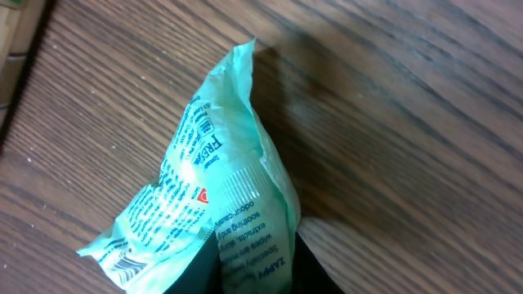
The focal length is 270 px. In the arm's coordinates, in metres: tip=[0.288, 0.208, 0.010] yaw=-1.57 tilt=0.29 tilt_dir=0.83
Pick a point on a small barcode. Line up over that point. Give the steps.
Small barcode: at (127, 268)
Where the gripper would land: (258, 243)
Error right in the image ≈ -0.057 m
Error up in the image ≈ -0.022 m
Image right, in the arm's axes = (cos(yaw), sin(yaw)) = (cos(-1.57), sin(-1.57)) = (0.001, -1.000)
Image up, in the arm's axes = (-sin(yaw), cos(yaw)) = (1.000, 0.001)
Move = error right · image right + error up · image up = -0.057 · (0.001, -1.000) + (-0.022) · (1.000, 0.001) = (-0.022, 0.057) m
New position = tip + move = (0.288, 0.208) + (-0.022, 0.057) = (0.266, 0.265) m
Distance to move = √((-0.022)² + 0.057²) = 0.061 m
Lined up before the move (within 0.02 m)? 0.061 ≥ 0.02, so no
